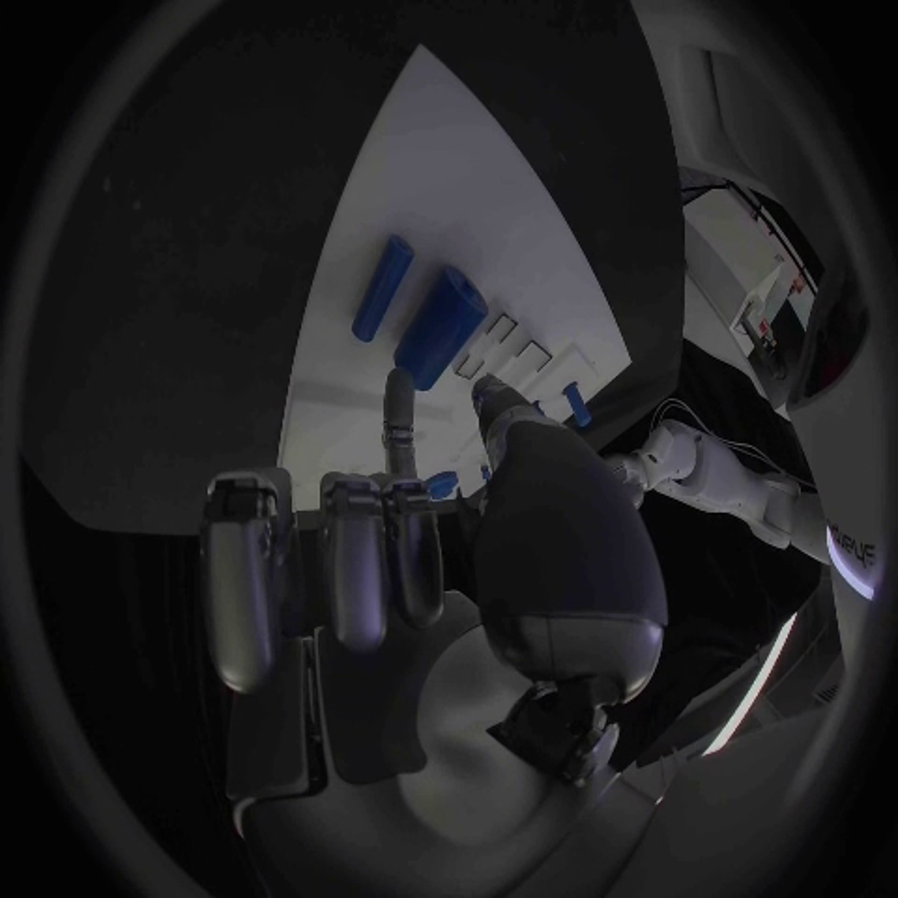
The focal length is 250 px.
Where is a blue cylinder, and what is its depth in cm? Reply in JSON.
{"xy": [453, 309], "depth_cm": 11.9}
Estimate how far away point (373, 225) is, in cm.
9.8
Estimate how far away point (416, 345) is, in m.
0.136
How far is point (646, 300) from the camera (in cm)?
19.6
